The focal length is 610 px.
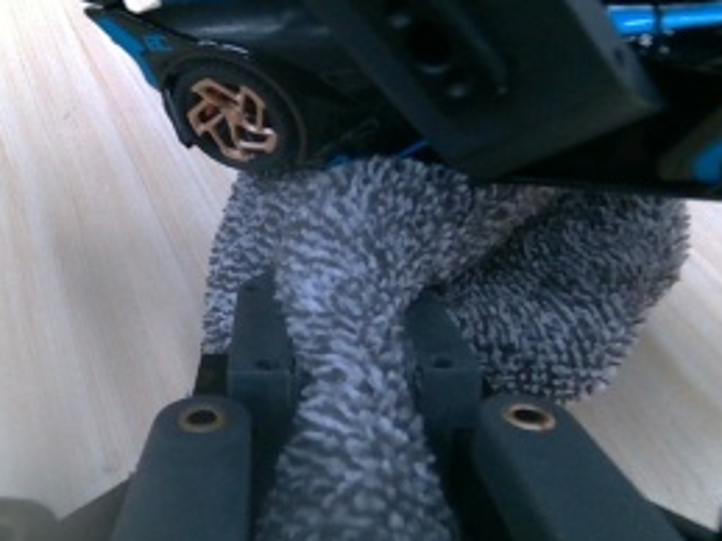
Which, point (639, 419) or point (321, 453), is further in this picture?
point (639, 419)

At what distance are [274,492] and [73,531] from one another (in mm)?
22

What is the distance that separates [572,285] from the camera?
107 millimetres

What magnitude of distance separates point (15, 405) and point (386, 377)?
0.457 ft

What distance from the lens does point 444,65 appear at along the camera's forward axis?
71mm

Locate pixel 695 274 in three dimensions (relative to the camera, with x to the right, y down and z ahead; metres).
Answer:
(0.089, 0.001, 0.177)

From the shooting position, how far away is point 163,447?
0.063 meters

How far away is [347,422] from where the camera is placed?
0.242 ft

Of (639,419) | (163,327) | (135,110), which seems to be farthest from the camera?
(135,110)

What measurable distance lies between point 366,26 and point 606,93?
0.088 feet

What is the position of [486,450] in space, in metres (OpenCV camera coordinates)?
(0.014, 0.020, 0.070)

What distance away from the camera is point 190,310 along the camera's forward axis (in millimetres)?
180

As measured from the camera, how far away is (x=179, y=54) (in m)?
0.092

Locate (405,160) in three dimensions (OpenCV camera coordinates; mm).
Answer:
(6, -15, 88)

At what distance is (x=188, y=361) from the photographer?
17.1 cm

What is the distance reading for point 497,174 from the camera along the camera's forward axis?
0.273ft

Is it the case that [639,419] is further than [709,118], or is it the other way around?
[639,419]

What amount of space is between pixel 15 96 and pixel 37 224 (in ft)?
0.254

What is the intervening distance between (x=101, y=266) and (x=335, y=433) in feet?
0.478

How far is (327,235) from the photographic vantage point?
89mm

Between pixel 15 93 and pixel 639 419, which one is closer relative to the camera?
pixel 639 419

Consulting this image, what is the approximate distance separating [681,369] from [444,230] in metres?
0.103

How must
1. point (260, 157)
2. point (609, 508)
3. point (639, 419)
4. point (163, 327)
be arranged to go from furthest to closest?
point (163, 327)
point (639, 419)
point (260, 157)
point (609, 508)
